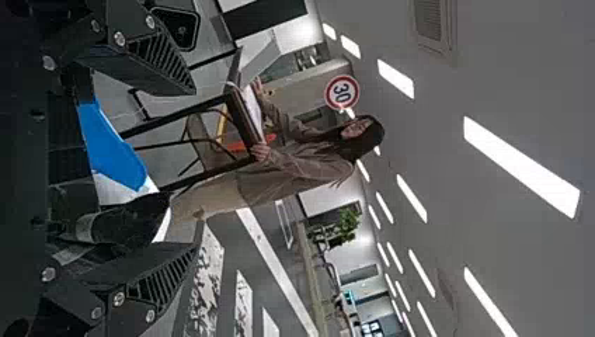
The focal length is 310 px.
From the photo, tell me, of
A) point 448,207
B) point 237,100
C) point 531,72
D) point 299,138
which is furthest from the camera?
point 448,207

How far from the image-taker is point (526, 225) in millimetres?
2686

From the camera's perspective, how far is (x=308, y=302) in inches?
258.26

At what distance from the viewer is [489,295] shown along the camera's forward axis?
12.401 ft

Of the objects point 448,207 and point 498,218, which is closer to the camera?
point 498,218

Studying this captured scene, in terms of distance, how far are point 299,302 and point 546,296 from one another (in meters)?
3.72

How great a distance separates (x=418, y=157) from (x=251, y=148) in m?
4.17

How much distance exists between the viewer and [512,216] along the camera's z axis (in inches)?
112.44

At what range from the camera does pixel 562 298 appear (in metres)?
2.52

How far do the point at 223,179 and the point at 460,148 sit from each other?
2.88m

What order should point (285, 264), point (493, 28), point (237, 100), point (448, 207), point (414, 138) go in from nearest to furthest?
point (237, 100) < point (493, 28) < point (448, 207) < point (414, 138) < point (285, 264)

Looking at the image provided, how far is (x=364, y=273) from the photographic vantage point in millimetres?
8676

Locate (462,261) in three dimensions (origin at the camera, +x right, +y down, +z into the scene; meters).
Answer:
(2.334, 1.382, 4.416)

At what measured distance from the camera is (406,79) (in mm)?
4284

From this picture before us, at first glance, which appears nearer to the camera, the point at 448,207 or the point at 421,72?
the point at 421,72

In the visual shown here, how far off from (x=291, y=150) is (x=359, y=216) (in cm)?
723.5

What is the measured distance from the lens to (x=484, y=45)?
98.63 inches

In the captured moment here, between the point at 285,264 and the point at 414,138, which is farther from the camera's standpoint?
the point at 285,264

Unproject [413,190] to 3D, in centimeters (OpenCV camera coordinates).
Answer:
(205.8, 42.9, 564.8)

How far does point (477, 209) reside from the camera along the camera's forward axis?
349.2cm

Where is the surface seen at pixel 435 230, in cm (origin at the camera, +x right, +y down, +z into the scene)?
(225.4, 107.9, 513.2)

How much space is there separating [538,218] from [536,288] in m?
0.80

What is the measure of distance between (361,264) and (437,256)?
141.42 inches
